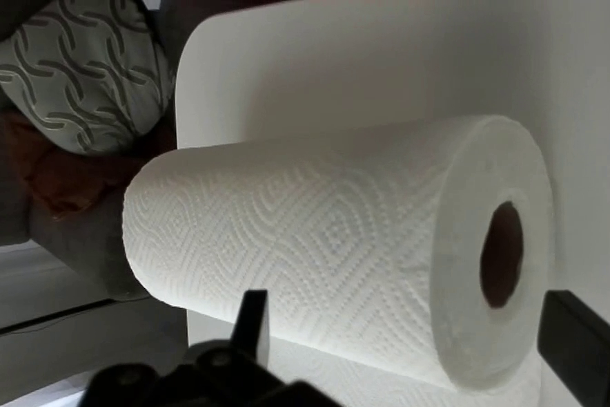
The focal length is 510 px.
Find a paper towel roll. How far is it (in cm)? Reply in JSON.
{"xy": [381, 222], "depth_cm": 20.5}
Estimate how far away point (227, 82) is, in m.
0.457
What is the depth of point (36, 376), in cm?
151.6
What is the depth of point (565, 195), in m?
0.263
